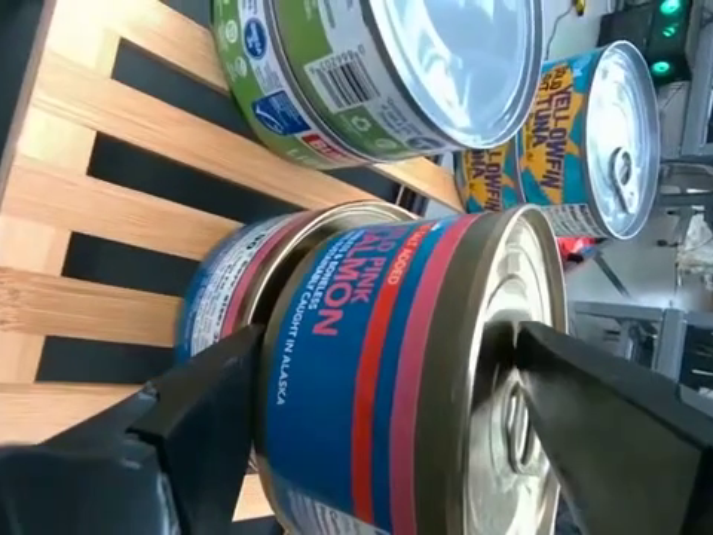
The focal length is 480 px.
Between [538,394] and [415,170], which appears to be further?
[415,170]

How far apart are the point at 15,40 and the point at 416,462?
0.133 m

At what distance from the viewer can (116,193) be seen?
127 mm

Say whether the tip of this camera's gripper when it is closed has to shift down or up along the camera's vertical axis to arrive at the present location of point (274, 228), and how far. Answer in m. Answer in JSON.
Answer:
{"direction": "up", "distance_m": 0.030}

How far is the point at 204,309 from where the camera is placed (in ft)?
0.424

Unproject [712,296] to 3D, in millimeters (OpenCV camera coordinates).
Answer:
(2626, 214, 3652)

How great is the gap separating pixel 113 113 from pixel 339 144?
0.204 feet

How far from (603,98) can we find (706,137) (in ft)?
12.921

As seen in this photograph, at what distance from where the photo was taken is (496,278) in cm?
9.2

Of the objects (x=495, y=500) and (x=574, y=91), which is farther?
(x=574, y=91)

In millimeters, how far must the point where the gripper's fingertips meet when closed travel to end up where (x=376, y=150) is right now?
61

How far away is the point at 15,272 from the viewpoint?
11.2 cm

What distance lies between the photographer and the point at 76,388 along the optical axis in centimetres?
12.2

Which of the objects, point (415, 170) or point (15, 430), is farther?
point (415, 170)

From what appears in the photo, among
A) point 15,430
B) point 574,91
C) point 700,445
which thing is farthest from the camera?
point 574,91

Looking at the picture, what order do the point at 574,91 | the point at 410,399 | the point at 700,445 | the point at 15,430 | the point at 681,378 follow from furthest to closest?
the point at 681,378 → the point at 574,91 → the point at 15,430 → the point at 410,399 → the point at 700,445

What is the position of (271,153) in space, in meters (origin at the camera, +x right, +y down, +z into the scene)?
(-0.029, -0.038, 0.162)

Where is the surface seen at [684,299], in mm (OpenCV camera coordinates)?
(2526, 247, 3810)

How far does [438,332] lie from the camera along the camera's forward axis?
0.265ft

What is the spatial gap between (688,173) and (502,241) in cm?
412.6

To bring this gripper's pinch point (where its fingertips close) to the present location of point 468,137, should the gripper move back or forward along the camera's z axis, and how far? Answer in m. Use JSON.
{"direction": "forward", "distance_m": 0.020}

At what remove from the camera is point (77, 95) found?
0.393ft

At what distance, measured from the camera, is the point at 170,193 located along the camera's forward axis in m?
0.139

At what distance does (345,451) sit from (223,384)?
0.95 inches

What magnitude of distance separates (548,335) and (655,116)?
201 millimetres

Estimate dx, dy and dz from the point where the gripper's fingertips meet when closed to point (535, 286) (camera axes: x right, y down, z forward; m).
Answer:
(0.035, -0.014, 0.002)

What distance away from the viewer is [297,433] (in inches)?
3.54
